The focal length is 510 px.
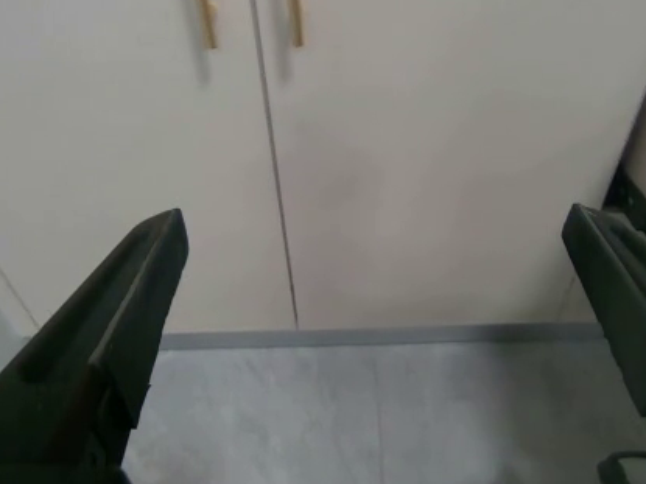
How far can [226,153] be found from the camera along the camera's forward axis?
0.562 metres

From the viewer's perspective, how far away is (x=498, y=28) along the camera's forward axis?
1.547 ft

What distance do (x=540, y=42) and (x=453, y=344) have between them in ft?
1.707

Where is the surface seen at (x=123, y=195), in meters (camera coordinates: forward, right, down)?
(0.600, -0.233, -0.055)

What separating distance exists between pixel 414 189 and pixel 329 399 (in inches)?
14.90

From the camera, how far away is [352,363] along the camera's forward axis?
32.79 inches

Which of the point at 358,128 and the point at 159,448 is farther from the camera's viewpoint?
the point at 159,448

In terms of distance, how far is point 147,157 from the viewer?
56.6cm

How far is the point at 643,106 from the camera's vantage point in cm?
54.7

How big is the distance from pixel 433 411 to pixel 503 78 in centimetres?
50.3

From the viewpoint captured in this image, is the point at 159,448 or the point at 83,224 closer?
the point at 83,224

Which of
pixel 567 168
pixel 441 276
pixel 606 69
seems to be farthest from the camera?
pixel 441 276

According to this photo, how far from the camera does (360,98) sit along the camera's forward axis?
519mm

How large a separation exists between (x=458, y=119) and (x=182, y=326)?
1.613ft

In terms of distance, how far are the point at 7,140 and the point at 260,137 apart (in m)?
0.274

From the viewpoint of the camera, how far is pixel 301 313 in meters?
0.742

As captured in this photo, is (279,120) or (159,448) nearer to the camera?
(279,120)

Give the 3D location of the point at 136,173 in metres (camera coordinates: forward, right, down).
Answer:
(0.580, -0.211, -0.078)

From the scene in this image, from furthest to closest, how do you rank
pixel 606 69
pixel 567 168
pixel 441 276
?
1. pixel 441 276
2. pixel 567 168
3. pixel 606 69

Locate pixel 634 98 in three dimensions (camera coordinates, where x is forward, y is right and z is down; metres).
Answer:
(0.518, 0.328, -0.151)

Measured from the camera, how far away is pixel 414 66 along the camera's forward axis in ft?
1.627

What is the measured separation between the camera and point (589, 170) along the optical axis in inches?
22.74

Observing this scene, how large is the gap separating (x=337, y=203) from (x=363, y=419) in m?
0.357
